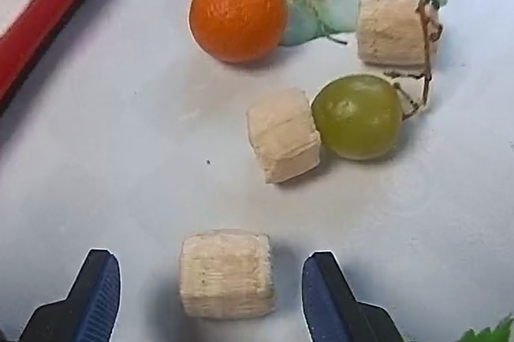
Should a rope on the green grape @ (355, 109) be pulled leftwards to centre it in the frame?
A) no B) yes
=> B
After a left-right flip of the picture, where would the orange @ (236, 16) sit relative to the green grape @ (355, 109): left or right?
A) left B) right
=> B
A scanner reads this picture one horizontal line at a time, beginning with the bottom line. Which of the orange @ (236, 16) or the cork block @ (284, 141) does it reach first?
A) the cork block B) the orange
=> A
